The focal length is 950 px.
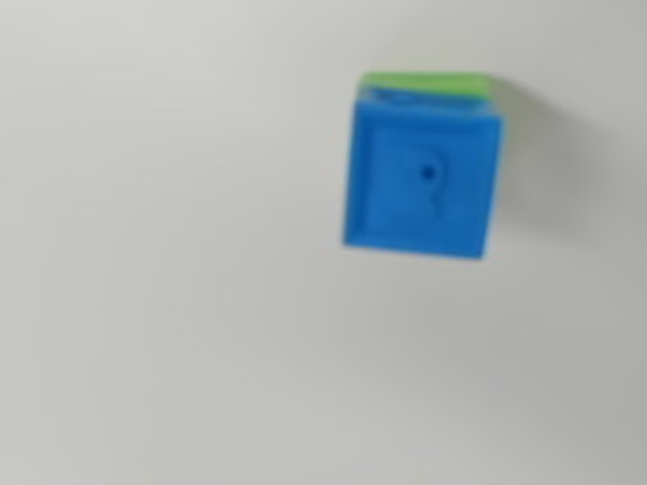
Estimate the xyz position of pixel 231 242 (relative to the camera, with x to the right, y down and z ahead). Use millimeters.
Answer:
(-44, 0, 470)

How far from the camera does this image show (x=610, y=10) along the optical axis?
1.388 ft

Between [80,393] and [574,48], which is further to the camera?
[80,393]

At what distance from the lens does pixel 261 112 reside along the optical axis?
45.3 cm

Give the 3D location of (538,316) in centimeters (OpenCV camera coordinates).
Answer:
(10.6, 3.6, 46.2)

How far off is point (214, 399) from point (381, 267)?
0.111 m

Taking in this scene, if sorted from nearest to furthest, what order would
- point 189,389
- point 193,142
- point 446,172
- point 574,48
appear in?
point 446,172
point 574,48
point 193,142
point 189,389

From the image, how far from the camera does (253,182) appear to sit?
1.513 feet

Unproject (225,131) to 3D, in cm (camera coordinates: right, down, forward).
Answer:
(-4.5, -5.2, 45.7)

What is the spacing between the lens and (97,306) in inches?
19.14

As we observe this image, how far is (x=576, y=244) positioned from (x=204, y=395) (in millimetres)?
201

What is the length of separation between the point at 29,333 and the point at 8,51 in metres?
0.136

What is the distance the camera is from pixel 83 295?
1.593 feet

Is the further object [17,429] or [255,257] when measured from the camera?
[17,429]

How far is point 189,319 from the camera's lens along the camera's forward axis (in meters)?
0.483

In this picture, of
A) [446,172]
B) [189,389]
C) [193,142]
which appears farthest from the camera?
[189,389]

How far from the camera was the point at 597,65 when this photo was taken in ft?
1.409

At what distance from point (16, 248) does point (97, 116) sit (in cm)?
7.8

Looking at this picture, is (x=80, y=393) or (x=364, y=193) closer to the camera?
(x=364, y=193)

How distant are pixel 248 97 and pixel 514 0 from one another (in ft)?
0.424

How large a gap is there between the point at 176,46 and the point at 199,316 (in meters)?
0.130

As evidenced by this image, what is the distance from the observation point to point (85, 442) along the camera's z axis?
50.6 centimetres

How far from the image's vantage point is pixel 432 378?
477 mm
